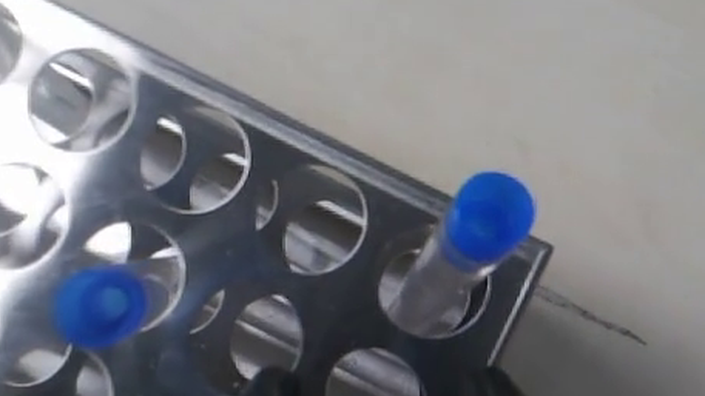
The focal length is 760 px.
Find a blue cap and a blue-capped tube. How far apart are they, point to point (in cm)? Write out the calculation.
Blue cap: at (101, 304), depth ≈ 10.8 cm
Blue-capped tube: at (488, 219), depth ≈ 10.7 cm
Offset across the image ≈ 5.6 cm
Depth offset = 10.8 - 10.7 = 0.1 cm
Total distance = √(offset across the image² + depth offset²) = √(5.6² + 0.1²) = 5.6 cm
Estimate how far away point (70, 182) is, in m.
0.148
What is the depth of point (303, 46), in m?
0.244
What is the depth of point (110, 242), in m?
0.147
